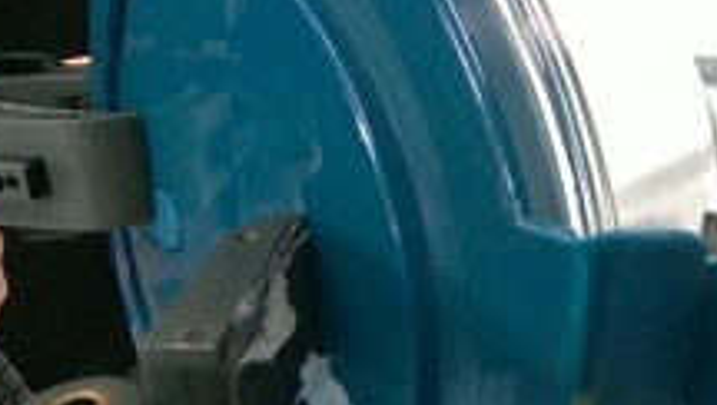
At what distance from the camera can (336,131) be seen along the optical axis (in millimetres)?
89

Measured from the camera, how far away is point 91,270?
4.114 ft

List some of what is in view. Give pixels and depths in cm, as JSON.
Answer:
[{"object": "latch", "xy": [619, 376], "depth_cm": 6.4}]

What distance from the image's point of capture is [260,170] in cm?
11.1

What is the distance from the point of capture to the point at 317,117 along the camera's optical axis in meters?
0.092

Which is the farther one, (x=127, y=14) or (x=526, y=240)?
(x=127, y=14)

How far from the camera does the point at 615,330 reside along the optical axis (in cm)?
6.3

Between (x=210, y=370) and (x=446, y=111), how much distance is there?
0.034 m

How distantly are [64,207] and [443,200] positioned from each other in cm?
10.9

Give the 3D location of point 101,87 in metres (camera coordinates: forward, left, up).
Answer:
(0.180, 0.060, 0.027)

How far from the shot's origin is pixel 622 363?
0.064m

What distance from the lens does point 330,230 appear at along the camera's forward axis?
93mm

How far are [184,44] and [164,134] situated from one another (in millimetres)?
30

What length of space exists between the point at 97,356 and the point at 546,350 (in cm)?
133.3

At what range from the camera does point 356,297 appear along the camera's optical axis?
3.51 inches

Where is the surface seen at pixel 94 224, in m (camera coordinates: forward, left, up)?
(0.161, 0.056, -0.005)

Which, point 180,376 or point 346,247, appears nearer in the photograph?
point 180,376

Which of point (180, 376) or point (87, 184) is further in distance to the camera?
point (87, 184)
